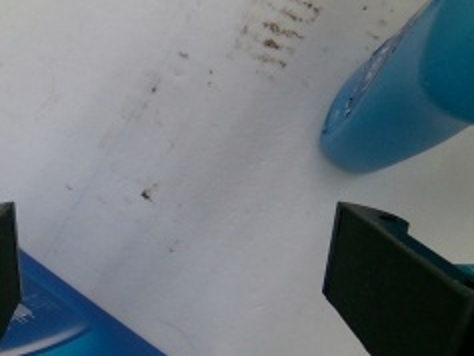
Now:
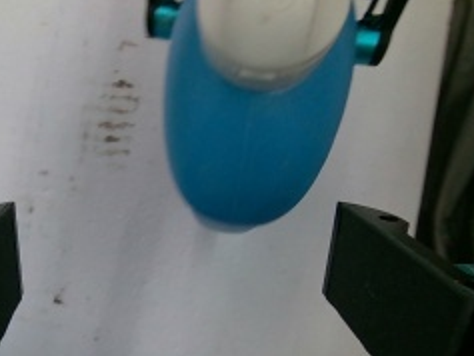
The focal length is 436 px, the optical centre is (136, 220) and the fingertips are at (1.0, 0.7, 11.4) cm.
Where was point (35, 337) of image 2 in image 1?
[108, 224]
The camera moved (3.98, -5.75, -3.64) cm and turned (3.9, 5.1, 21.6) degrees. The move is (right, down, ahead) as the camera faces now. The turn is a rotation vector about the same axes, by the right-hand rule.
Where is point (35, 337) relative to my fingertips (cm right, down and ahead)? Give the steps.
In image 1: (108, 224)
Lens distortion: small
With the camera's turn undone = (108, 224) rotated by (-3.9, -5.1, -21.6) degrees = (79, 271)
Parallax in y = 271 - 337 = -66 px
Pixels from centre = 271 - 220 = 51 px
Depth = (focal length × move down - pixels from centre × move ahead) / parallax = (436 × (-5.75) - 51 × (-3.64)) / (-66) = (-2507 - (-185.64)) / (-66) = -2321.36 / (-66) = 35.2 cm
Right of the camera = (x - centre x) × depth / focal length = (35 - 136) × 35.2 / 436 = -8.2 cm
Down from the camera = (y - centre y) × depth / focal length = (337 - 220) × 35.2 / 436 = 9.4 cm
From the fingertips = (right, down, depth) - fingertips = (-8.2, 9.4, 35.2) - (1.0, 0.7, 11.4) = (-9.2, 8.7, 23.8) cm
Between the fingers? no
